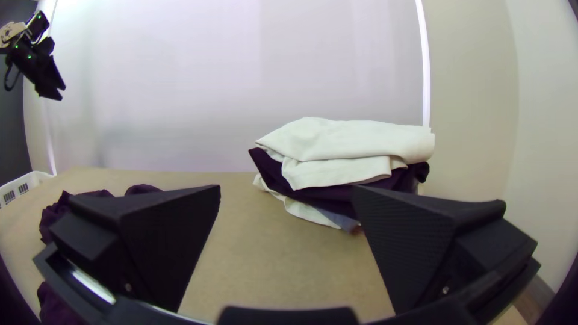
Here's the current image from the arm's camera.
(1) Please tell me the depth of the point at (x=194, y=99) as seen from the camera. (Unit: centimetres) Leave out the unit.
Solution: 60.3
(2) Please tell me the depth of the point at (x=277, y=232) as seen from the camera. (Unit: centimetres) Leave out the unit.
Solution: 29.8
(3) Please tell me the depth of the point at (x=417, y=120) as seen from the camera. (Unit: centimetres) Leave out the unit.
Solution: 64.6
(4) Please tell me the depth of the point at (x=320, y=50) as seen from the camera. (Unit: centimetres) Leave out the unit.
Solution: 58.7
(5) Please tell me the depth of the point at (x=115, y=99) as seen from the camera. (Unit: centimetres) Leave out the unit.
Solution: 58.3
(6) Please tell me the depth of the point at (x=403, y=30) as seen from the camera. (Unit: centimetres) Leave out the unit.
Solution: 57.2
